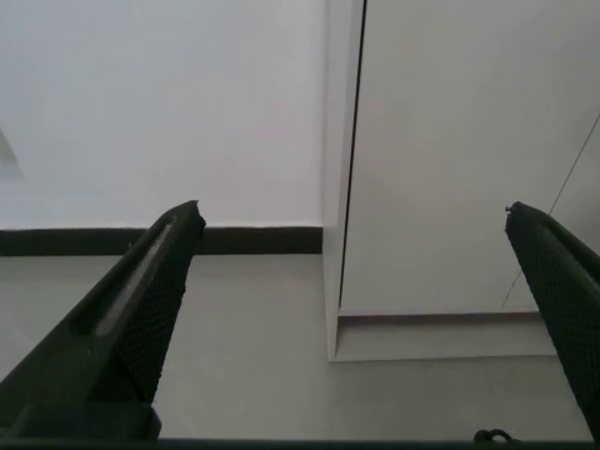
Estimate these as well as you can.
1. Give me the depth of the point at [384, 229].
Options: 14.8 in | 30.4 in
14.8 in
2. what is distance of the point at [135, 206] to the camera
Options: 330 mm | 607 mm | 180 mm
607 mm
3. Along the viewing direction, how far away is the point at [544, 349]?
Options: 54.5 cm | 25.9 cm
54.5 cm
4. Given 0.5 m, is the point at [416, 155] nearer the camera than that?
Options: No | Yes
Yes
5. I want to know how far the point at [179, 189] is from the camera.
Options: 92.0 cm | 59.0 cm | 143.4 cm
59.0 cm
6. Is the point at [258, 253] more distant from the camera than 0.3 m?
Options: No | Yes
Yes
